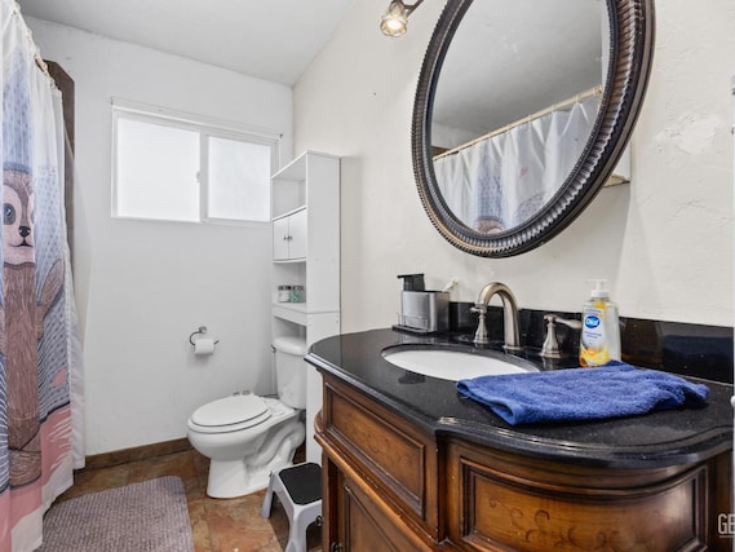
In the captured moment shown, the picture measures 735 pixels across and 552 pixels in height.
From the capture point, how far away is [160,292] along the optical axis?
7.01 ft

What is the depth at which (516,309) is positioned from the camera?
0.96 meters

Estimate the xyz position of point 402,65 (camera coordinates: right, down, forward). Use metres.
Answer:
(0.14, -0.87, 1.48)

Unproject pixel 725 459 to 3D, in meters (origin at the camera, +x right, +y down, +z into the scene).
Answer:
(0.49, 0.25, 0.51)

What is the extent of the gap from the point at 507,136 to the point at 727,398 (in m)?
0.77

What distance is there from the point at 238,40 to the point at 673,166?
2230 mm

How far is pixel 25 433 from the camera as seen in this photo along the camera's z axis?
1.29m

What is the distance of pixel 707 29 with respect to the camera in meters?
0.70

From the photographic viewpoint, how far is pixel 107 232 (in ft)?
6.60

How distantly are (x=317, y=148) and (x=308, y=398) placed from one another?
148 centimetres

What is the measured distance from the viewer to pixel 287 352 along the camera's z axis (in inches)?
77.4

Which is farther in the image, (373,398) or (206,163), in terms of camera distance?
(206,163)

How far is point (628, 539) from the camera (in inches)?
17.0

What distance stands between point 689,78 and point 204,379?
2.49 m

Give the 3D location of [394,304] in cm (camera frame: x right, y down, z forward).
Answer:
(11, 12, 152)

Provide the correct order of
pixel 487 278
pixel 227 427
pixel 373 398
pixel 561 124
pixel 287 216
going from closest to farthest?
pixel 373 398 < pixel 561 124 < pixel 487 278 < pixel 227 427 < pixel 287 216

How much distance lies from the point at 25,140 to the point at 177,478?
1.75m

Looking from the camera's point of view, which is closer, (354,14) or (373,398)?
(373,398)

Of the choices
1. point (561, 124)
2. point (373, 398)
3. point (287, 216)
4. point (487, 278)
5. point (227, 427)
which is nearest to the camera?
point (373, 398)

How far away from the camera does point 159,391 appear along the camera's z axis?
2.12 meters

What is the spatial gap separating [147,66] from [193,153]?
1.75 ft

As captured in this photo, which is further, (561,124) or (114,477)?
(114,477)

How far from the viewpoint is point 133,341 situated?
2.06 meters
